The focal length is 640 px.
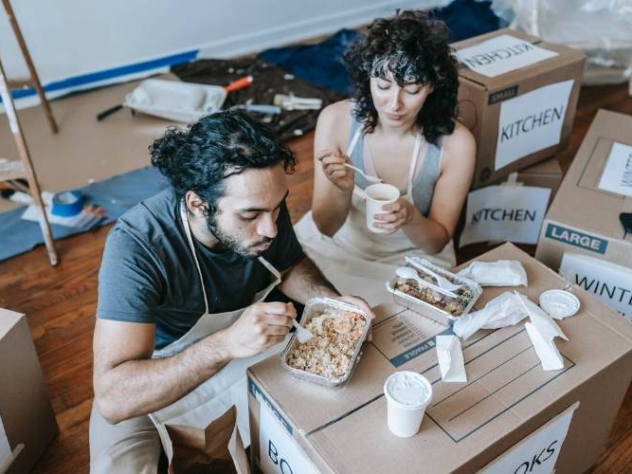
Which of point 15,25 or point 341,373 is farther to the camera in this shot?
point 15,25

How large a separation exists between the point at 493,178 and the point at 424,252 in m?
0.46

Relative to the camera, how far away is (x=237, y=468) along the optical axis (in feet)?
3.86

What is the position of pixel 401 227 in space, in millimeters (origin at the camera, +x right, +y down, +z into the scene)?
(223, -26, 1670)

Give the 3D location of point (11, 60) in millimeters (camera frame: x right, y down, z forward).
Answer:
(-1426, -828, 2989)

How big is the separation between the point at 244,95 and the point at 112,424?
7.33 ft

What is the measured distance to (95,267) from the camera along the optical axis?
2.29 m

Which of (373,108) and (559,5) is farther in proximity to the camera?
(559,5)

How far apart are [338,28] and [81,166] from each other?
197cm

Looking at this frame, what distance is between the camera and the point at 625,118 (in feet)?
6.85

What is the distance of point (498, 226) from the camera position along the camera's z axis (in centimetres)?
229

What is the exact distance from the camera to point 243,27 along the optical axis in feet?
12.0

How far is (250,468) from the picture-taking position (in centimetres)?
135

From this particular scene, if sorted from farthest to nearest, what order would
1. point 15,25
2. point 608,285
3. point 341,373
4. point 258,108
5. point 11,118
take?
point 258,108 → point 15,25 → point 11,118 → point 608,285 → point 341,373

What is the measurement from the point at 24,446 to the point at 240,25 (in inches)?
107

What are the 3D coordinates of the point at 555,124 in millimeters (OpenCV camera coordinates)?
(816, -382, 2180)

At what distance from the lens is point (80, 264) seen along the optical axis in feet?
7.57

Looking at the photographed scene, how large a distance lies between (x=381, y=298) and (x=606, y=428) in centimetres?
63

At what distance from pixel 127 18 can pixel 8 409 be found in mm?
2327

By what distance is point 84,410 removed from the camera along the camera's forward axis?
179cm

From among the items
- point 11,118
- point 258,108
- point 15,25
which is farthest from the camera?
point 258,108

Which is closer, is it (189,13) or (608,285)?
(608,285)

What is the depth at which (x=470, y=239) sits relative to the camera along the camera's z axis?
2.32m
